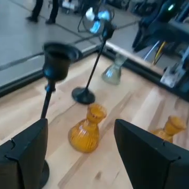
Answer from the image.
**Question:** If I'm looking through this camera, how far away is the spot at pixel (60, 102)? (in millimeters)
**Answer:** It's roughly 438 mm from the lens.

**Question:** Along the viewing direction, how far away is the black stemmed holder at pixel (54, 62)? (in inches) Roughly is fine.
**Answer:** 5 in, roughly.

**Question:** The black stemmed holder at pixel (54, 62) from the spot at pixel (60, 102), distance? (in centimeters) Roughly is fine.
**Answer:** Looks like 31 cm.

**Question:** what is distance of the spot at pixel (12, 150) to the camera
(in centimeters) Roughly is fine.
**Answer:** It's about 6 cm away.

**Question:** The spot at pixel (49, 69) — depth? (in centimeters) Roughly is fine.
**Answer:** I'd estimate 14 cm.

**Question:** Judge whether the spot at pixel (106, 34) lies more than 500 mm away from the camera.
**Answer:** No.

